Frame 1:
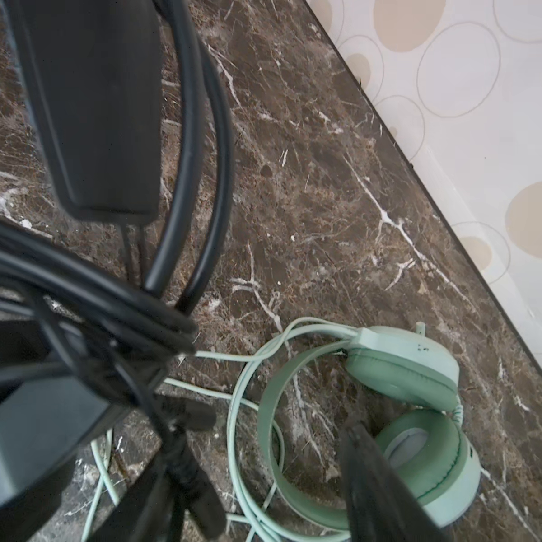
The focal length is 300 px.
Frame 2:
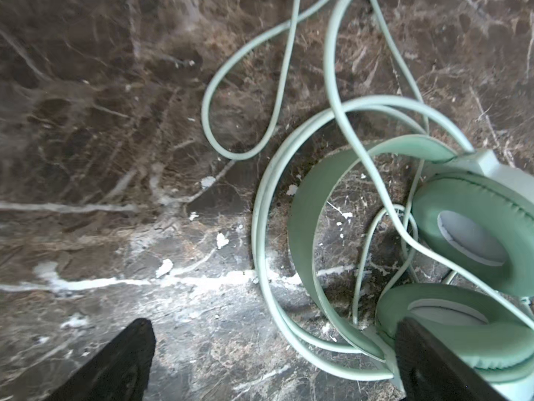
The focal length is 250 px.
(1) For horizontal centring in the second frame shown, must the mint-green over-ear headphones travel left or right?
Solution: left
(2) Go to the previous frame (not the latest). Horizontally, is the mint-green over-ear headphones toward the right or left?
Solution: right
